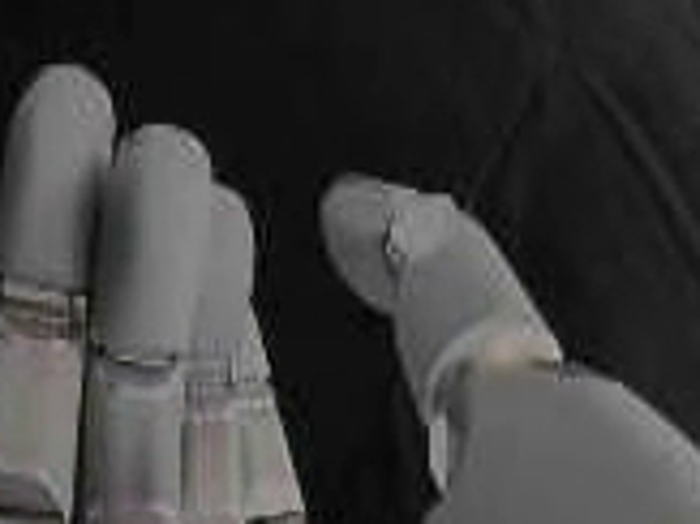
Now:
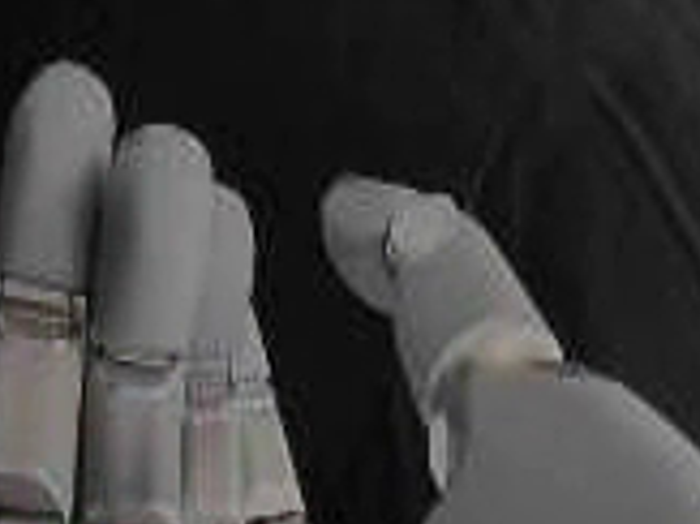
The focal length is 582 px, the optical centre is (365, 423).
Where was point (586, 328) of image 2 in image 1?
[585, 328]
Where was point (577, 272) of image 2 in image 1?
[576, 274]
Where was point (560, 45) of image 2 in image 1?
[559, 46]
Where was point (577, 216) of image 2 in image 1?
[576, 218]
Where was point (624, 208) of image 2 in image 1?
[623, 209]
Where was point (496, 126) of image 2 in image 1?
[495, 128]
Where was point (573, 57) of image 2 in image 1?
[572, 59]
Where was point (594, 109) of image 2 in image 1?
[593, 111]
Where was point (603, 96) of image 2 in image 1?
[602, 98]
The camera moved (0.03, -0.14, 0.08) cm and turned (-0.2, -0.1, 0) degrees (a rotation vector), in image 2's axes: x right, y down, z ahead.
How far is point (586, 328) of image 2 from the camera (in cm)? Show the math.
In image 1: (585, 328)
Lens distortion: too large to triangulate
Estimated depth ~ 90.8 cm
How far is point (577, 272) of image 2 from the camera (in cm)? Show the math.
In image 1: (576, 274)
Lens distortion: too large to triangulate
Estimated depth ~ 91.6 cm
